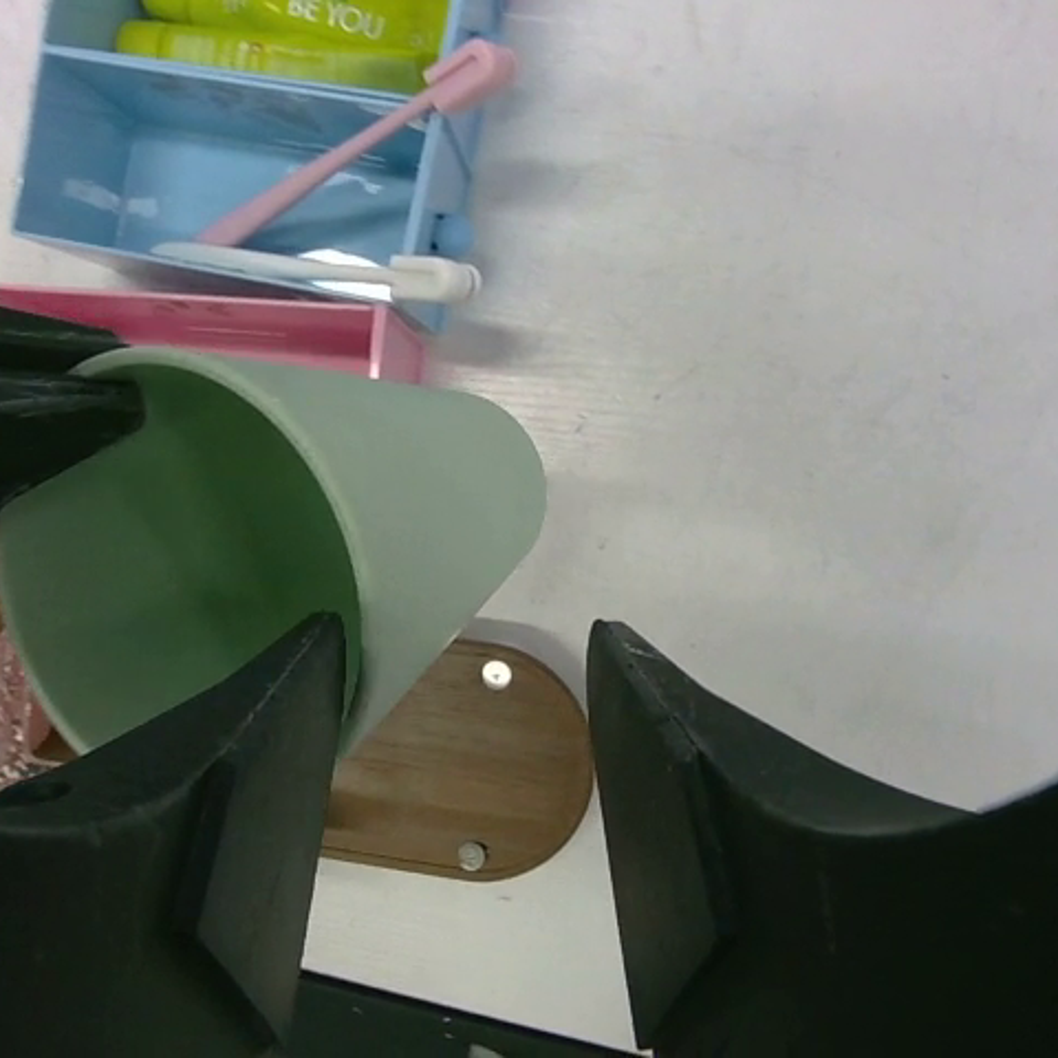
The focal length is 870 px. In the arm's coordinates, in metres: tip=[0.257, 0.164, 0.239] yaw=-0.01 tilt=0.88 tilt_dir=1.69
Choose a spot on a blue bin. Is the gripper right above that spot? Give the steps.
Blue bin: pixel (146, 148)
Going straight down, the gripper lands at: (551, 569)
Gap right in the picture ≈ -0.190 m
Gap up in the picture ≈ 0.194 m
Picture right, in the arm's axes = (cos(yaw), sin(yaw)) = (cos(-0.01), sin(-0.01)) = (1.000, -0.010)
Picture up, in the arm's axes = (-sin(yaw), cos(yaw)) = (0.010, 1.000)
Move = gap right × picture right + gap up × picture up = -0.190 × (1.000, -0.010) + 0.194 × (0.010, 1.000) = (-0.188, 0.196) m
New position = tip + move = (0.257, 0.164) + (-0.188, 0.196) = (0.069, 0.360) m
Distance to move = √((-0.188)² + 0.196²) = 0.272 m
Lined up (within 0.02 m)? 0.272 ≥ 0.02, so no
